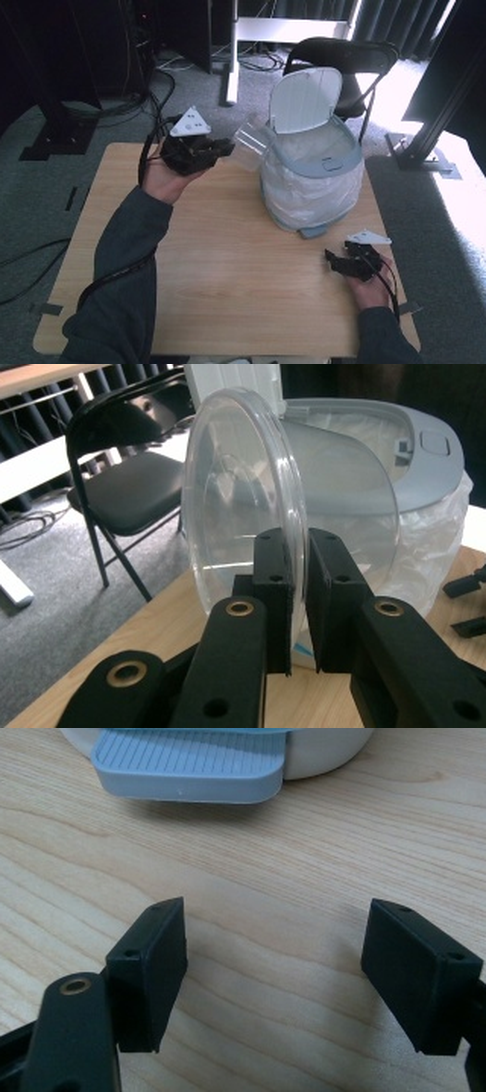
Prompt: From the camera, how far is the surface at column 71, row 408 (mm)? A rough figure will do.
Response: 1700

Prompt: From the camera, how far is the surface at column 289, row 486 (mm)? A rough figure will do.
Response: 98

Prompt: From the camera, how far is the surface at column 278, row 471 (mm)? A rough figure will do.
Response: 98

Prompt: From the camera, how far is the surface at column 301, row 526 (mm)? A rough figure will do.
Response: 98

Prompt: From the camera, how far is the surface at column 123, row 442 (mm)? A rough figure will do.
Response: 843

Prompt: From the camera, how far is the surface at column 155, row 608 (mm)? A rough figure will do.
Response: 485

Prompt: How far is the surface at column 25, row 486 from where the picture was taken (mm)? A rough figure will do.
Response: 1566

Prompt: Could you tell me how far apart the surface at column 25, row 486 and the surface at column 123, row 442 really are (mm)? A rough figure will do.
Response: 1008

